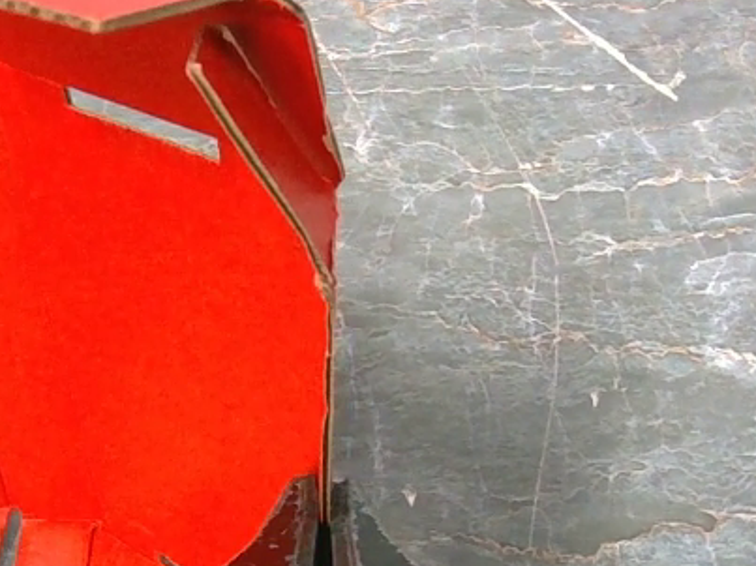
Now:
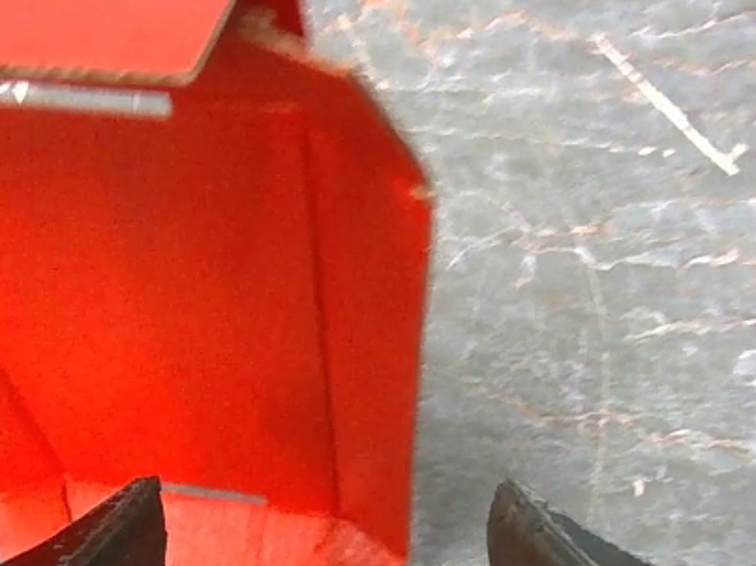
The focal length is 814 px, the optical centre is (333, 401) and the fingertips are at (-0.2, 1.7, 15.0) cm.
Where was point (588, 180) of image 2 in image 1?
[534, 120]
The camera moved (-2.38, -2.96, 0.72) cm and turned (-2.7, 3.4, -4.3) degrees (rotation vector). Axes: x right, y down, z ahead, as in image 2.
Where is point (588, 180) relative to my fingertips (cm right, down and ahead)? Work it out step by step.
In image 1: (534, 120)
Lens distortion: small
With the camera's turn undone = (534, 120) rotated by (2.7, -3.4, 4.3) degrees = (508, 95)
Parallax in y = 95 - 180 = -85 px
Pixels from centre = 95 - 401 = -306 px
Depth = (focal length * move down - pixels from centre * move ahead) / parallax = (814 * (-2.96) - (-306) * 0.72) / (-85) = (-2409.44 - (-220.32)) / (-85) = -2189.12 / (-85) = 25.8 cm
Right of the camera = (x - centre x) * depth / focal length = (588 - 333) * 25.8 / 814 = 8.1 cm
Down from the camera = (y - centre y) * depth / focal length = (180 - 401) * 25.8 / 814 = -7.0 cm
From the fingertips = (right, down, depth) - fingertips = (8.1, -7.0, 25.8) - (-0.2, 1.7, 15.0) = (8.3, -8.7, 10.8) cm
Would the fingertips close on that exact spot? no
